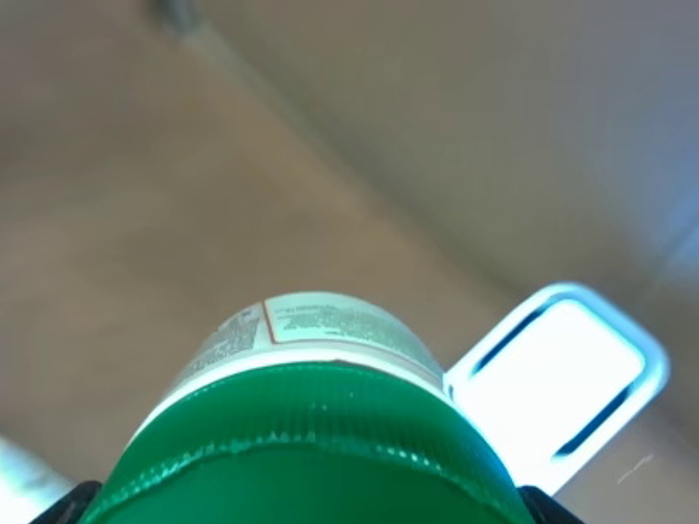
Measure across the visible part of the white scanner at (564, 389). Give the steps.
Actual span ≈ 8.8 cm
Edges: (500, 322), (611, 437)
Apparent span = √((611 − 500)² + (437 − 322)²) = 160 px
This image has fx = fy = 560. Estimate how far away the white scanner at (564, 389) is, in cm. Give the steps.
Distance from the camera = focal length × actual span ÷ apparent span = 560 × 8.8 ÷ 160 = 30.8 cm
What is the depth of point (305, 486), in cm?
6.8
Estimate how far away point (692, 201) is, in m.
0.288
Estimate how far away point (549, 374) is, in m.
0.326
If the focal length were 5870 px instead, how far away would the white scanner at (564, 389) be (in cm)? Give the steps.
Distance from the camera = focal length × actual span ÷ apparent span = 5870 × 8.8 ÷ 160 = 322.9 cm
